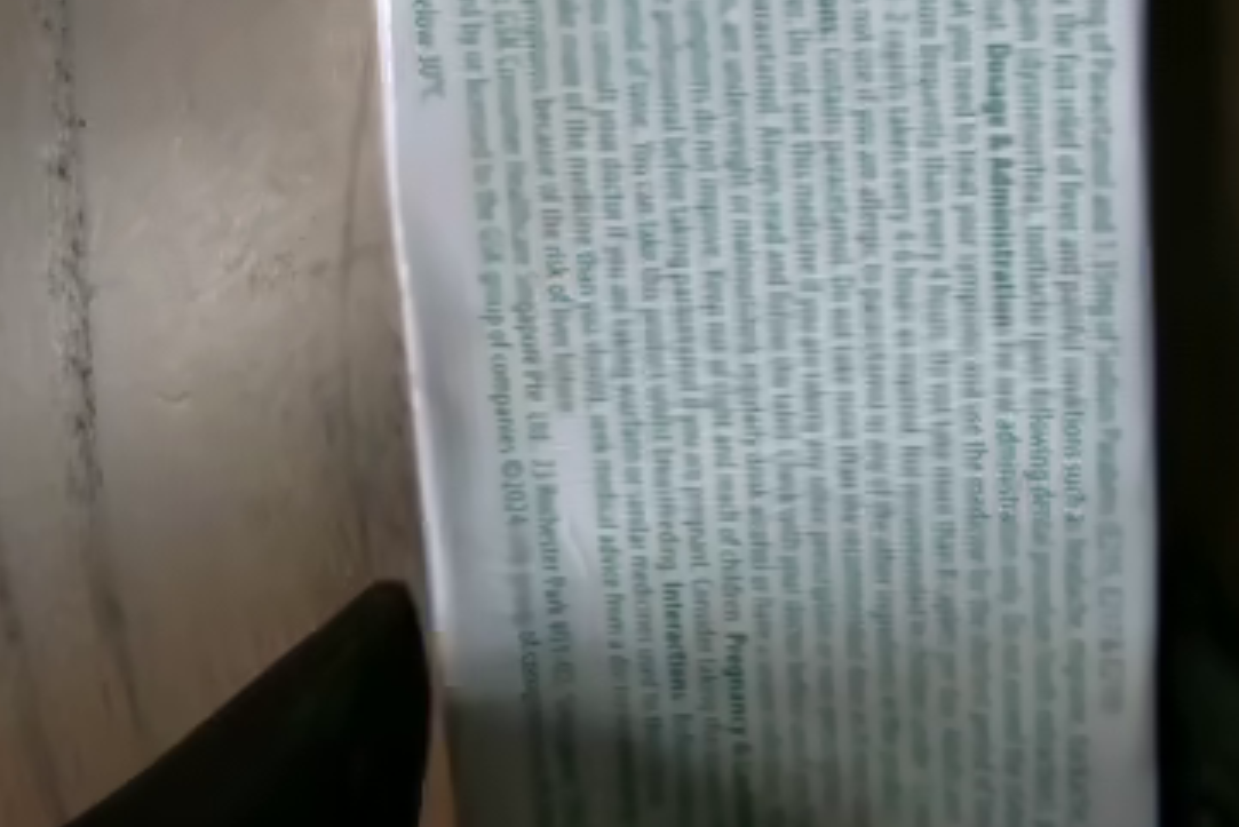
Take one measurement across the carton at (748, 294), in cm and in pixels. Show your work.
Real span ≈ 5.1 cm
Endpoints: (403, 304), (1151, 283)
Apparent span = √((1151 − 403)² + (304 − 283)²) = 748 px
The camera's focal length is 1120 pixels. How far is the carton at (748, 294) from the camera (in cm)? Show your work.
Depth = focal length × real span ÷ apparent span = 1120 × 5.1 ÷ 748 = 7.6 cm
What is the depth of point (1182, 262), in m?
0.09
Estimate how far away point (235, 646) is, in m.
0.11
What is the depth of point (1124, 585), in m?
0.08
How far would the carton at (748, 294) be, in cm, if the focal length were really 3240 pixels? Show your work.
Depth = focal length × real span ÷ apparent span = 3240 × 5.1 ÷ 748 = 22.1 cm
